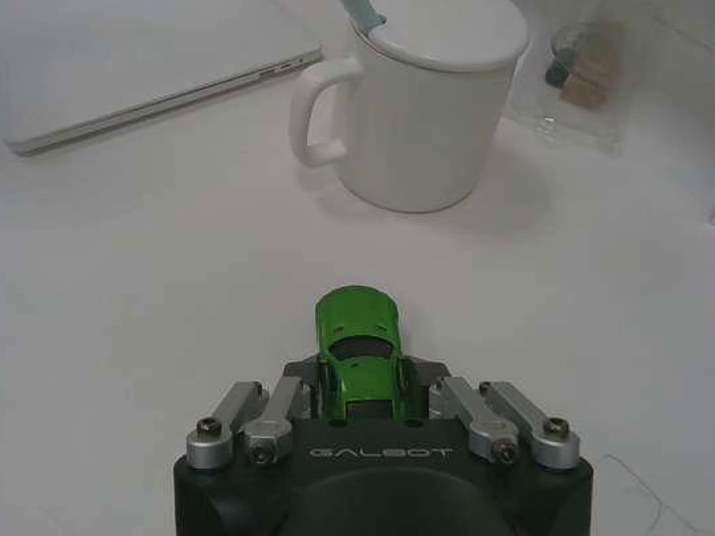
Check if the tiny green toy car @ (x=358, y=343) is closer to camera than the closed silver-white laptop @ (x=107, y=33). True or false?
true
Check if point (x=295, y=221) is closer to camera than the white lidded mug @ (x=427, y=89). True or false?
false
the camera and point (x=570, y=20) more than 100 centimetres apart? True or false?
false
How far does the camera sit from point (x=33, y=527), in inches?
7.3 inches
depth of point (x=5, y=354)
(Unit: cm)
22.0 centimetres
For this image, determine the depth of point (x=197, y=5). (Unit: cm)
37.5 centimetres
